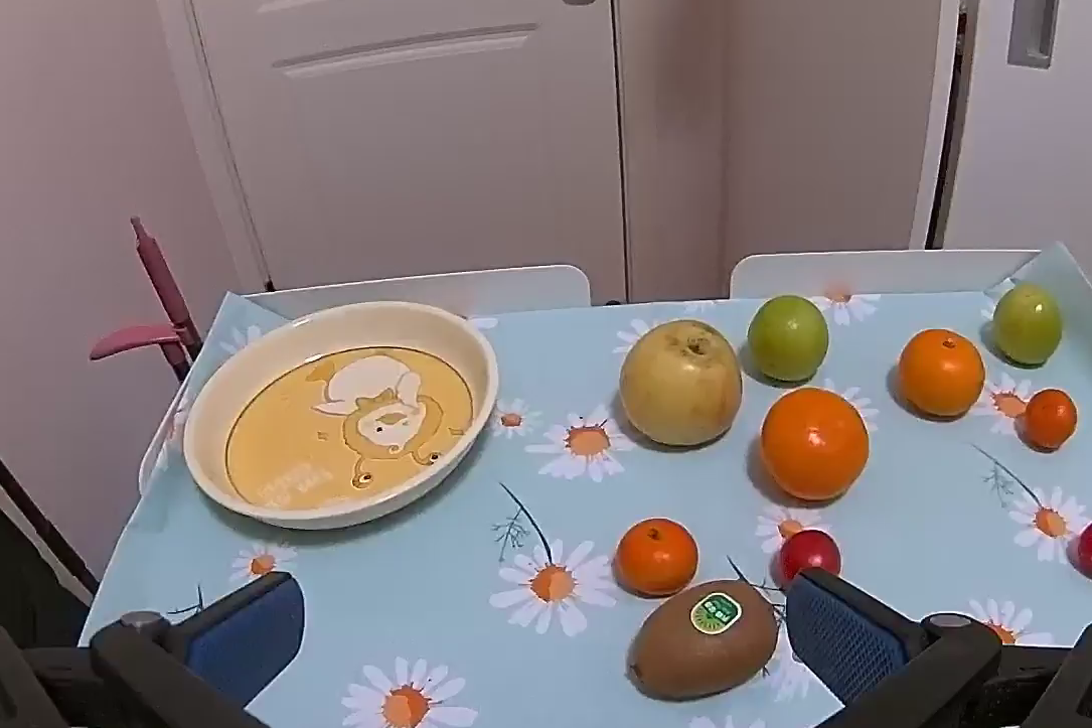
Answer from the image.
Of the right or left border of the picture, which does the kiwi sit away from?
left

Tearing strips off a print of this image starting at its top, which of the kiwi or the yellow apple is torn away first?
the yellow apple

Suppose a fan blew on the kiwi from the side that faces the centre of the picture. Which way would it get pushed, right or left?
right

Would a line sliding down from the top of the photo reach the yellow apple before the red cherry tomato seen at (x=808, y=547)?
yes

